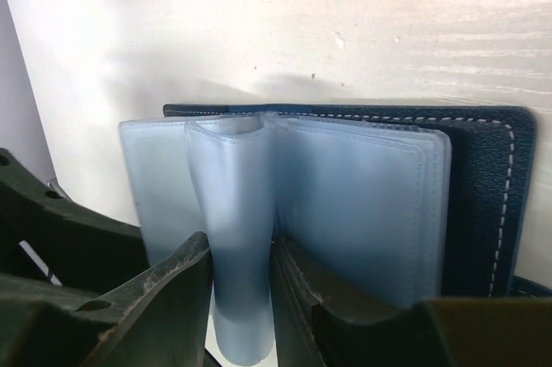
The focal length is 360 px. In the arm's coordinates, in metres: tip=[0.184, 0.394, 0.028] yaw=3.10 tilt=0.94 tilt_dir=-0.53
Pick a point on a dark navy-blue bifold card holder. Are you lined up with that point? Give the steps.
Dark navy-blue bifold card holder: pixel (491, 132)
Spot straight below the gripper: (268, 226)
Offset right in the picture ≈ 0.072 m
Offset up in the picture ≈ 0.061 m
Picture right, in the arm's axes = (cos(yaw), sin(yaw)) = (cos(3.10), sin(3.10)) = (-0.999, 0.042)
Picture up, in the arm's axes = (-sin(yaw), cos(yaw)) = (-0.042, -0.999)
Move = offset right × picture right + offset up × picture up = 0.072 × (-0.999, 0.042) + 0.061 × (-0.042, -0.999) = (-0.074, -0.058) m
Goal = tip + move = (0.184, 0.394) + (-0.074, -0.058) = (0.110, 0.336) m
Distance to move = √((-0.074)² + (-0.058)²) = 0.094 m
Lined up (within 0.02 m)? 0.094 ≥ 0.02, so no
